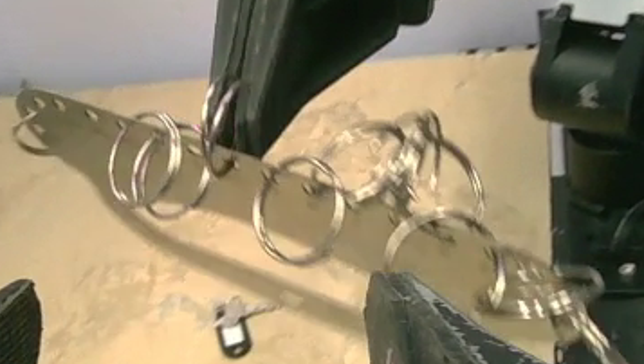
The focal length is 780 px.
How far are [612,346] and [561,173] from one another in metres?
0.184

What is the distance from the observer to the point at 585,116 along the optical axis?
496 millimetres

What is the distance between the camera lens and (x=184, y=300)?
607 mm

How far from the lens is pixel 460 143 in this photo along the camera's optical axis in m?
0.693

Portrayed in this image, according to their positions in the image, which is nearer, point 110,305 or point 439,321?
point 439,321

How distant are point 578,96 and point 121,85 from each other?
0.597 meters

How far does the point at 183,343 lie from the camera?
570 millimetres

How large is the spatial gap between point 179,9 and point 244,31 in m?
0.761

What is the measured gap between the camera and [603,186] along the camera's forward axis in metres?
0.543

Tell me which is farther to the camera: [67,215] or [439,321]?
[67,215]

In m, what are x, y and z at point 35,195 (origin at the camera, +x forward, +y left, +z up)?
(0.771, 0.294, -0.014)

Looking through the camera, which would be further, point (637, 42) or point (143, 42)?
point (143, 42)

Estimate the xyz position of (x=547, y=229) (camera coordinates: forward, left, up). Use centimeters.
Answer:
(58.7, -16.4, -3.5)

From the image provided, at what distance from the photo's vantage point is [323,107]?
78.4cm

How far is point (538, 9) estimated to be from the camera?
81.9cm

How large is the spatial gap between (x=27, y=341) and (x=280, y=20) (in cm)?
8.7

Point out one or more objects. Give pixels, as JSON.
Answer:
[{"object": "strip", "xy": [65, 125]}]

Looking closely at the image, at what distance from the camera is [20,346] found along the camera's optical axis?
5.04 inches
